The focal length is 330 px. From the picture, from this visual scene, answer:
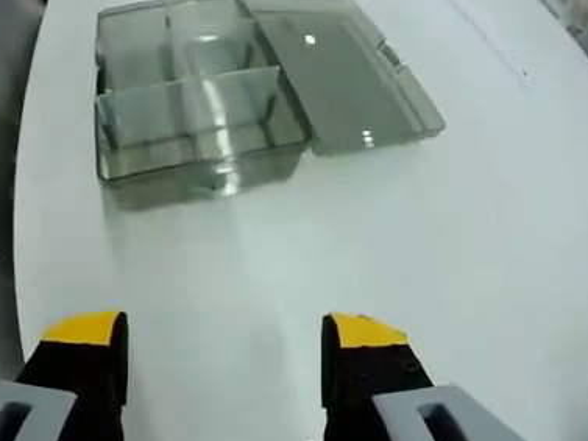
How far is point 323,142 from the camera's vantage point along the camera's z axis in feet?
0.619

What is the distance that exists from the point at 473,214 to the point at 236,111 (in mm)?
199

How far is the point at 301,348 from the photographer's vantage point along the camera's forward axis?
177 millimetres

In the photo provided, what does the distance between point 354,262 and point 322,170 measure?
0.066m

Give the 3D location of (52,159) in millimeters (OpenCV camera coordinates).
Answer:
(-165, -38, 180)

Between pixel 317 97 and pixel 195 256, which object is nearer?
pixel 195 256

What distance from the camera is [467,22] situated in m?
0.373

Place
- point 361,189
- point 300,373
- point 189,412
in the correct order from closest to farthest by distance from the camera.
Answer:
point 189,412 → point 300,373 → point 361,189

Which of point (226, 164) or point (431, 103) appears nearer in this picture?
point (226, 164)

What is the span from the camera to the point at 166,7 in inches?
7.94

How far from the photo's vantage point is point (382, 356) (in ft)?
0.274

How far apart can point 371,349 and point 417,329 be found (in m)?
0.128

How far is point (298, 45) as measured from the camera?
230mm

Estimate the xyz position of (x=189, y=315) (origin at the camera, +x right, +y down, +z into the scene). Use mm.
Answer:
(-55, 54, 170)

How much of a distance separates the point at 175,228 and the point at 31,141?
0.442 feet

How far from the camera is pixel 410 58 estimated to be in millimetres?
297

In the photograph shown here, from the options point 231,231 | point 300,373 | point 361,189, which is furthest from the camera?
point 361,189

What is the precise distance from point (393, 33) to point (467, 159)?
0.163 metres

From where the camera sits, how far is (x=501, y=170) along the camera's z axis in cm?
26.5

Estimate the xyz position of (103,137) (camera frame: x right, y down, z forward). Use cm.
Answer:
(-10.2, -4.3, 15.3)

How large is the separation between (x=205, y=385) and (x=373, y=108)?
0.204 m

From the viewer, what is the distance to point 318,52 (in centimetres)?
23.3
